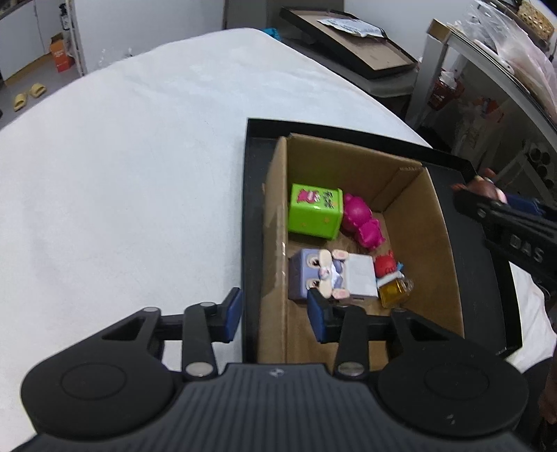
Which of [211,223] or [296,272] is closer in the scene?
[296,272]

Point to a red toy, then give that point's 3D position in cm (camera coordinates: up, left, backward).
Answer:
[384, 262], at (-3.2, -11.4, -25.1)

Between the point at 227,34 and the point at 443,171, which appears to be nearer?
the point at 443,171

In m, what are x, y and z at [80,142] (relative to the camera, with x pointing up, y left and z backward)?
(0.139, 0.299, -0.297)

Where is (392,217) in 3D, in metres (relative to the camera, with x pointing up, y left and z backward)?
(0.017, -0.137, -0.281)

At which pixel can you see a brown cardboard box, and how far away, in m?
[442, 243], 0.200 m

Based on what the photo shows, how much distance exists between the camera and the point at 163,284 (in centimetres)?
22.9

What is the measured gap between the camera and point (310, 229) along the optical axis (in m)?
0.24

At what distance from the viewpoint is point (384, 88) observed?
553 millimetres

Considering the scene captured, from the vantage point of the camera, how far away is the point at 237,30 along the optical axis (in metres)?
0.54

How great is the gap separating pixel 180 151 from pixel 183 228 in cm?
11.8

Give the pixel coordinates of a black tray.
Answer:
(249, 208)

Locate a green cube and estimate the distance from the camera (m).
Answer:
[313,211], 0.230 m

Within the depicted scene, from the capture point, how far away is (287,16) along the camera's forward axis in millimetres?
545

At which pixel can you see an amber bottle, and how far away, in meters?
(395, 290), 0.229 meters

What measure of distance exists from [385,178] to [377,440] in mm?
253

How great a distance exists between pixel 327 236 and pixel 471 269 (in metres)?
0.26

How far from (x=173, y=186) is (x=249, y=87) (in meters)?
0.25

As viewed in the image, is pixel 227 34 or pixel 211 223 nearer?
pixel 211 223

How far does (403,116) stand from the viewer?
0.71 m

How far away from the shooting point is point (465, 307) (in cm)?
27.1

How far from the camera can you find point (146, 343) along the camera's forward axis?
69mm
